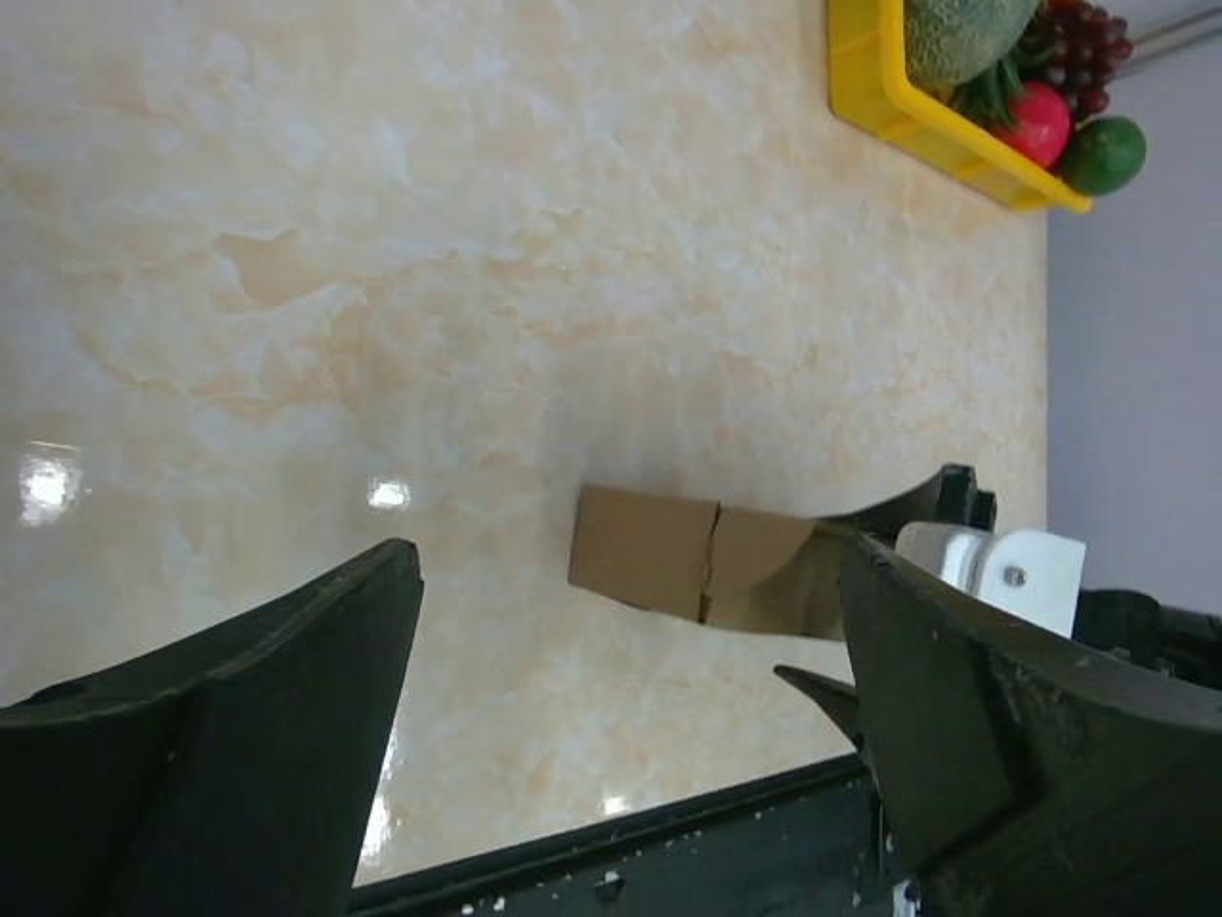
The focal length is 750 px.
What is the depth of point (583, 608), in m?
0.379
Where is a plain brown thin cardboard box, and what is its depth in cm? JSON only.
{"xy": [728, 568], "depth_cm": 30.6}
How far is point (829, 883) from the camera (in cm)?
50.2
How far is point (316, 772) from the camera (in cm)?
10.0
